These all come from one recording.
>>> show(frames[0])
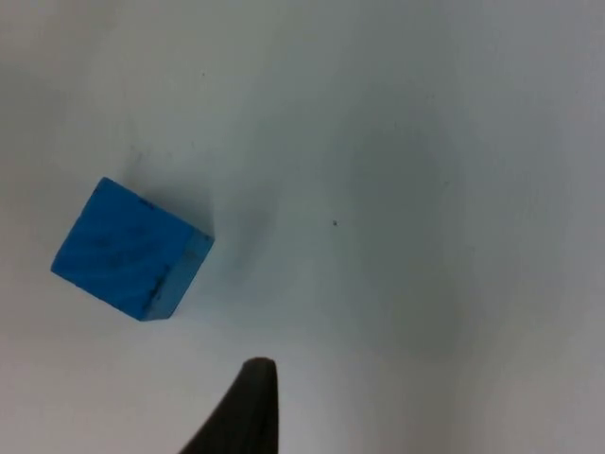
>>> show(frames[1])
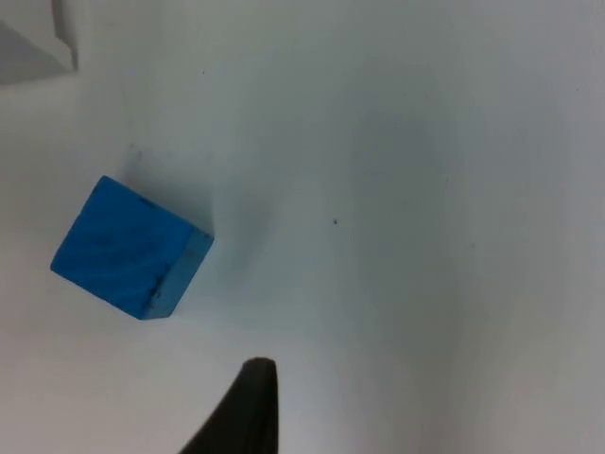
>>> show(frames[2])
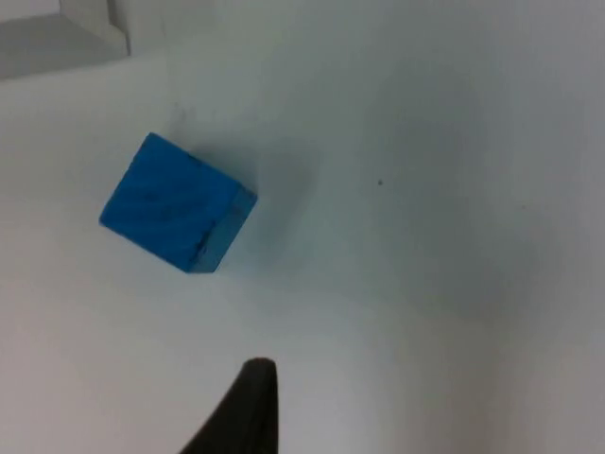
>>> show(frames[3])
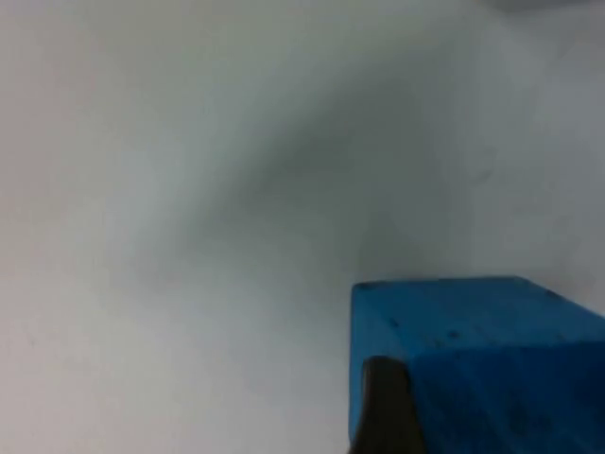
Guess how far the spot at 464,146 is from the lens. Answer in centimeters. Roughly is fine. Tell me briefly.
17 cm, roughly.
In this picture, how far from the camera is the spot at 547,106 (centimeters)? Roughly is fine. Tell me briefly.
The depth is 17 cm.
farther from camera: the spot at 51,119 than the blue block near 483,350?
Yes
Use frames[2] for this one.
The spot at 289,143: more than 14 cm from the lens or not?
Yes
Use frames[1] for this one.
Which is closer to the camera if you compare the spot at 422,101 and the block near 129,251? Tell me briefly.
The block near 129,251, it seems.
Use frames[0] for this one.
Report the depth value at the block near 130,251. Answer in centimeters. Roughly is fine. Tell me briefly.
Depth: 26 cm.
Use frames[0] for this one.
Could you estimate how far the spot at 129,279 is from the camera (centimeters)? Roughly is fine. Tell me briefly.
26 cm from the camera.
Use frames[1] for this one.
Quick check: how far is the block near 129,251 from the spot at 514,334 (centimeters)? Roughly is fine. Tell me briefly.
Looks like 20 cm.
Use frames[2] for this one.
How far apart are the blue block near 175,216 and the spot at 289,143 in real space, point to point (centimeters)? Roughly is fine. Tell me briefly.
Around 8 cm, point to point.
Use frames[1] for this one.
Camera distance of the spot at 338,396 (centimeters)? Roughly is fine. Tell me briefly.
About 30 cm from the camera.
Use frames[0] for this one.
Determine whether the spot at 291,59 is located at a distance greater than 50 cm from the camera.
No
